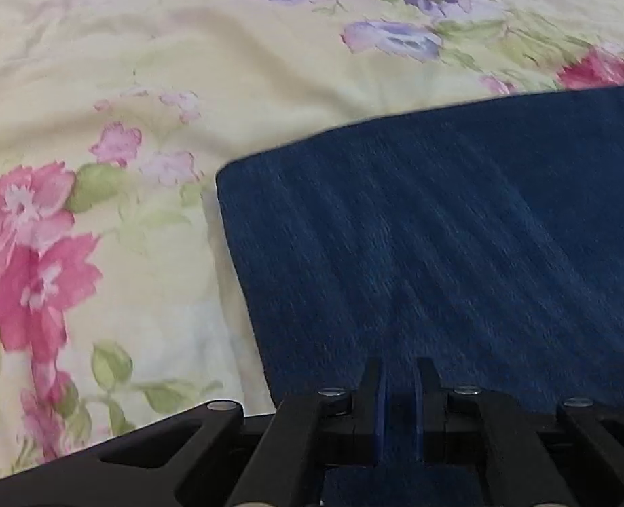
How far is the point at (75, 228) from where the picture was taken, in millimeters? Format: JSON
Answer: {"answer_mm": 240}
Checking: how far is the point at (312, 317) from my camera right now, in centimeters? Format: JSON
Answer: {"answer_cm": 20.2}
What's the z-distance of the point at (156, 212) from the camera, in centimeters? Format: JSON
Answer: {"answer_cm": 24.8}
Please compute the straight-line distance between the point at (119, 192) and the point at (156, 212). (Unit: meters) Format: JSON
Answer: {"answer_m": 0.028}
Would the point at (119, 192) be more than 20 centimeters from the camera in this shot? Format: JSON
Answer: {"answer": true}
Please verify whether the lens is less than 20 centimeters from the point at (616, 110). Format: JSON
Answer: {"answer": false}
